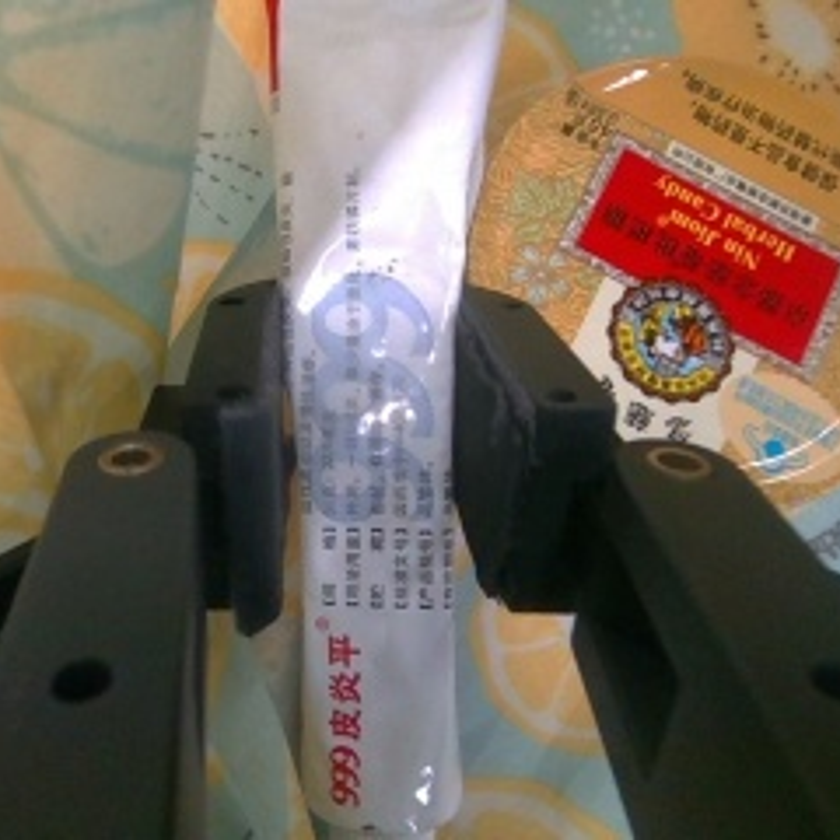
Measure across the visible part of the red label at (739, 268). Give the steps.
True size ≈ 3.6 cm
Edges: (601, 194), (823, 313)
Size in the image = √((823 − 601)² + (313 − 194)²) = 252 px
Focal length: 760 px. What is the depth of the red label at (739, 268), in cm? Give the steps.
Distance from the camera = focal length × true size / size in the image = 760 × 3.6 / 252 = 10.9 cm
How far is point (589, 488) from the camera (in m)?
0.07
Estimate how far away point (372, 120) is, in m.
0.09
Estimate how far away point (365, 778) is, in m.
0.09
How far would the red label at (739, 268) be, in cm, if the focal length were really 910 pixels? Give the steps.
Distance from the camera = focal length × true size / size in the image = 910 × 3.6 / 252 = 13.0 cm
